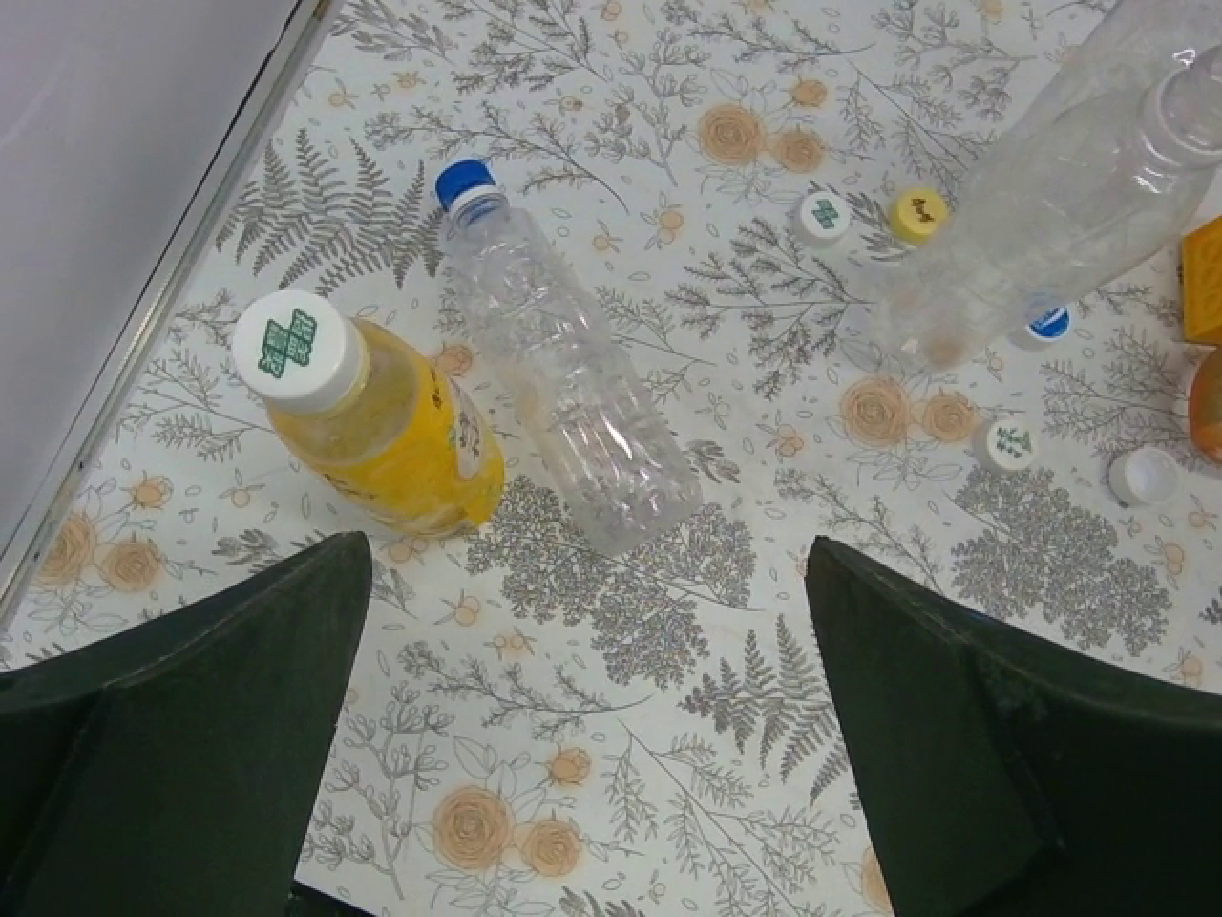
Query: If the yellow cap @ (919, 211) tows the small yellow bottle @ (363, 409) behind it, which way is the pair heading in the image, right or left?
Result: Right.
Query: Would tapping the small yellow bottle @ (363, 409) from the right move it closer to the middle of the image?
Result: No.
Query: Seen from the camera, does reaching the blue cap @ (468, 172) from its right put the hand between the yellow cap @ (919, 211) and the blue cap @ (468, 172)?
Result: Yes.
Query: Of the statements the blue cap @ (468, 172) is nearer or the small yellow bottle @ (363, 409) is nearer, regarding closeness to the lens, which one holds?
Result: The small yellow bottle is nearer.
